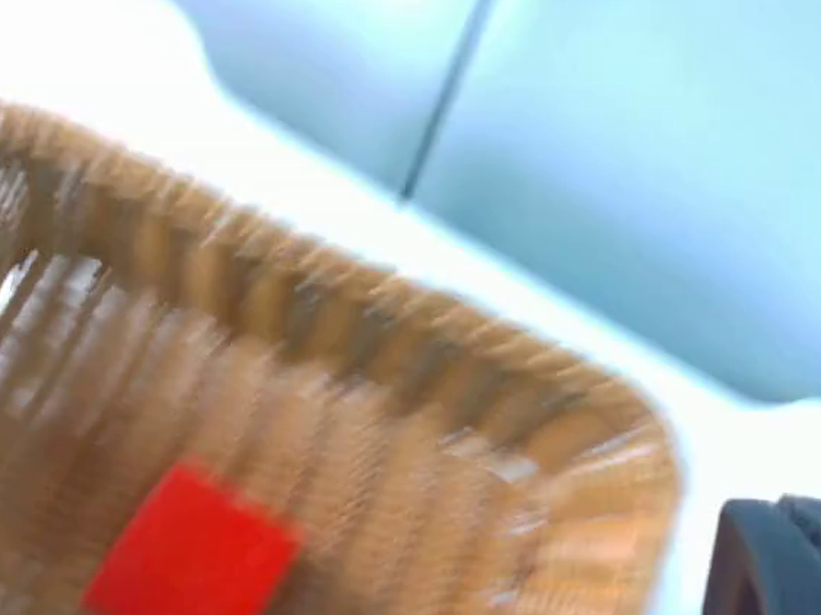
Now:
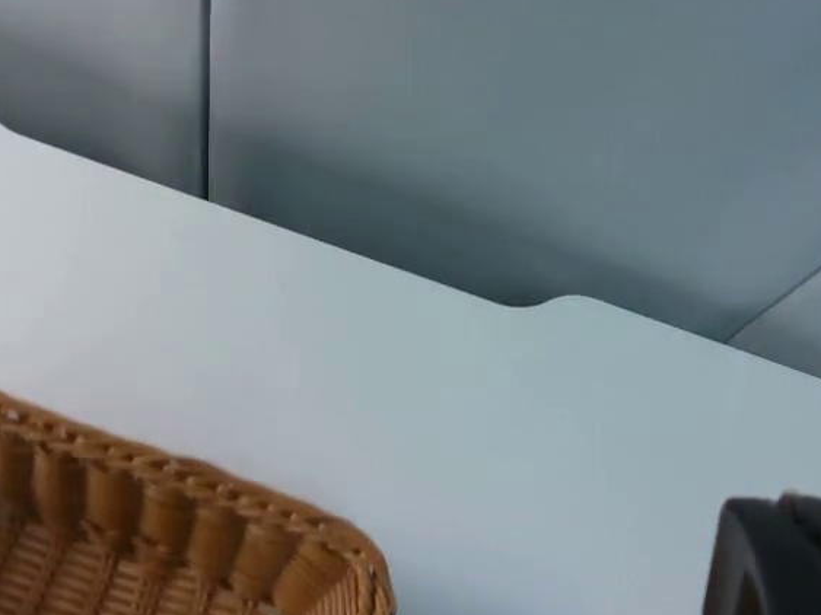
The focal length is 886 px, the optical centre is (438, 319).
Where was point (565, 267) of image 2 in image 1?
[803, 355]
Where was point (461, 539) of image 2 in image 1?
out of view
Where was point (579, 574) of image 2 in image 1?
out of view
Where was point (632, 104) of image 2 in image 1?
out of view
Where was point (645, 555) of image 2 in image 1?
out of view
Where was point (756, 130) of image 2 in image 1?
out of view
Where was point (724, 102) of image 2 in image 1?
out of view
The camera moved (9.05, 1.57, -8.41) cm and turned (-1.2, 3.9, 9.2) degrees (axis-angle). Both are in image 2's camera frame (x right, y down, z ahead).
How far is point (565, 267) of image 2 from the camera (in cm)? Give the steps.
Same point in image 1: (803, 355)
Lens distortion: small
Without the rotation = (803, 355) rotated by (1.2, -3.9, -9.2) degrees = (734, 283)
Parallax in x = 734 − 565 = 169 px
Pixels from centre = 734 − 438 = 296 px
Depth = (focal length × move right − pixels from centre × move ahead) / parallax = (886 × 9.05 − 296 × (-8.41)) / 169 = (8018.3 − (-2489.36)) / 169 = 10507.66 / 169 = 62.2 cm
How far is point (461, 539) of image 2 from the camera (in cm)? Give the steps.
Same point in image 1: out of view, so can't triangulate
Estimated depth ≈ 51.1 cm
